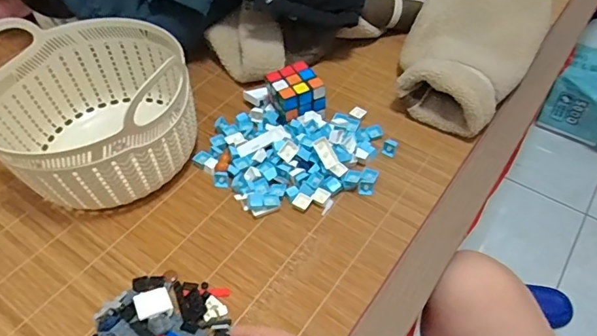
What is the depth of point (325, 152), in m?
0.552
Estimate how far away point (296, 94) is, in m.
0.585
